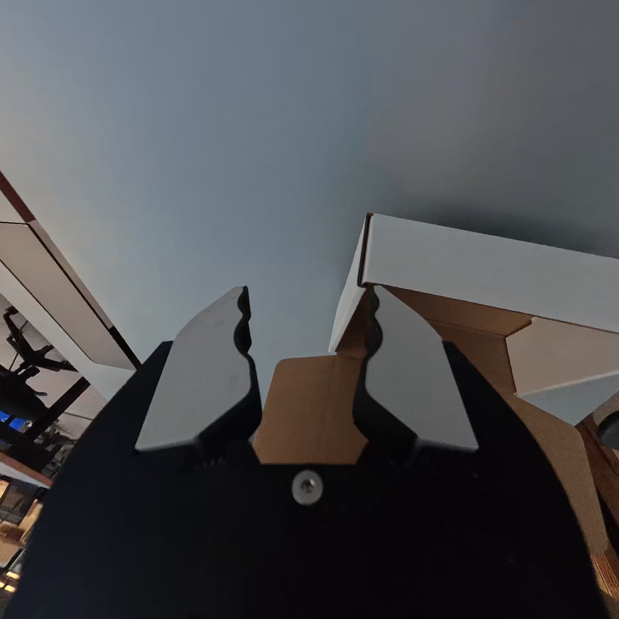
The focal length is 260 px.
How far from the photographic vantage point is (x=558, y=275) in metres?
0.133

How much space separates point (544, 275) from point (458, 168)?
80mm

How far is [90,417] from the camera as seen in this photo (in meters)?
3.088

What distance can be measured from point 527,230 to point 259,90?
0.196 m

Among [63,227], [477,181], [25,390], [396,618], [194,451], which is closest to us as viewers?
[396,618]

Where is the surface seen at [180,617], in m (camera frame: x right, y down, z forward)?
(-0.018, 0.042, 0.036)

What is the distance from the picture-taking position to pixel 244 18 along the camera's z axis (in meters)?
0.139

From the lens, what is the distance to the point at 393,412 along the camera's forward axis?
0.217ft

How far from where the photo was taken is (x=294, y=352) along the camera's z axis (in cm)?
31.7

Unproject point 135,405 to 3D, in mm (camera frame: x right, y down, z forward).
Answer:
(-46, 25, 68)

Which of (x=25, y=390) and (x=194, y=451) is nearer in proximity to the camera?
(x=194, y=451)

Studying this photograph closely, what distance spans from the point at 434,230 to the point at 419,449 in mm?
122

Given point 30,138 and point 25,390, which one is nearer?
point 30,138

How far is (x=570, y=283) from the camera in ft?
0.432

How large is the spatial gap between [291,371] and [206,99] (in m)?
0.187

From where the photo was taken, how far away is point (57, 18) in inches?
6.19

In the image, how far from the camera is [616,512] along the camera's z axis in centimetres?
51.2

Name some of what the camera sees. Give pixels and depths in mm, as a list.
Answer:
- grey table [234,151]: 184 mm
- white carton [486,264]: 135 mm
